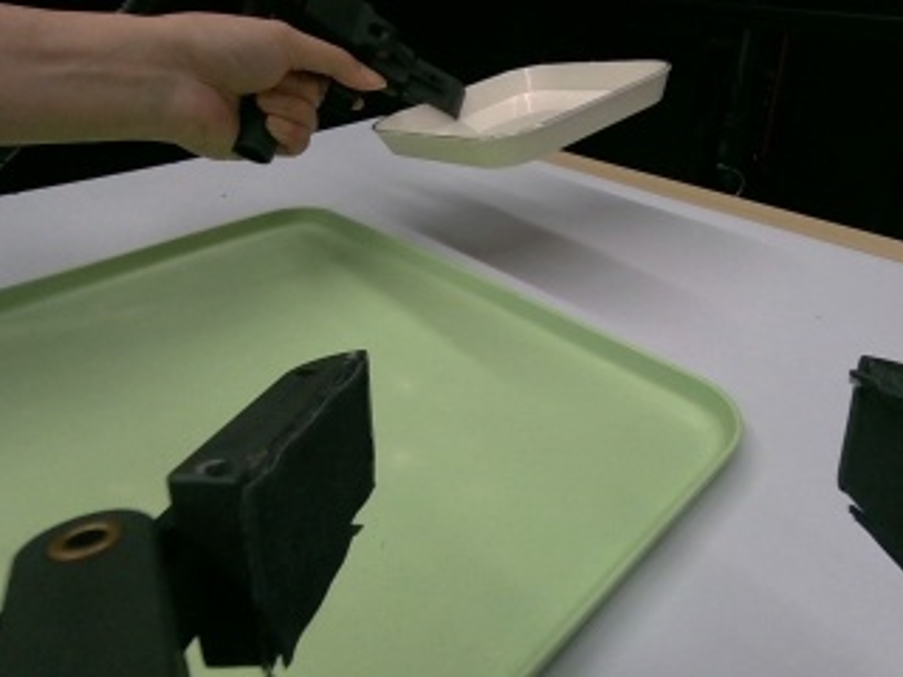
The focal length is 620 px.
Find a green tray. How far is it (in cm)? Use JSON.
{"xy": [554, 438], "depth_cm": 27.1}
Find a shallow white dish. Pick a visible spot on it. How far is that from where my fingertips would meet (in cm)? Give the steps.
Where the fingertips would meet: pixel (594, 373), depth ≈ 11.2 cm
Shallow white dish: pixel (554, 94), depth ≈ 45.2 cm
Forward = object depth − fingertip depth = 45.2 − 11.2 = 34.0 cm
Right of the fingertips ≈ -0.3 cm
Down from the fingertips ≈ -18.6 cm
Total distance = √(forward² + right² + down²) = √(34.0² + (-0.3)² + (-18.6)²) = 38.8 cm
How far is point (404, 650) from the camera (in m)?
0.191
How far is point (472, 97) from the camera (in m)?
0.442
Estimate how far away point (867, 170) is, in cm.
147.7
